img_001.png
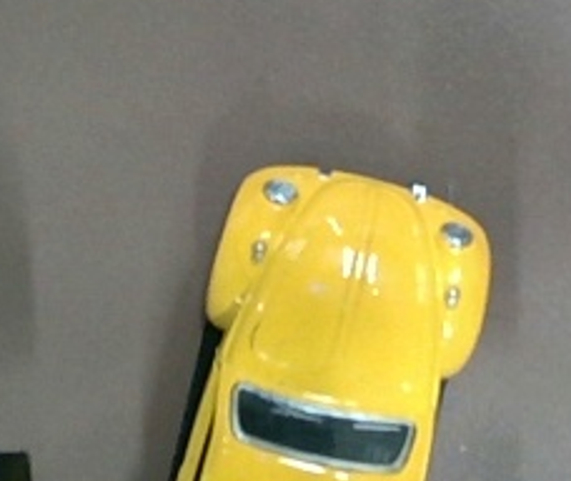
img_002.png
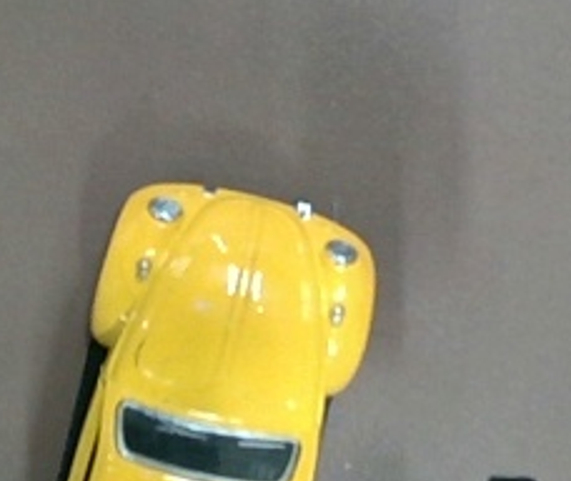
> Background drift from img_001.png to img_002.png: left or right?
left
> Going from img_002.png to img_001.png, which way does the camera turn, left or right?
left
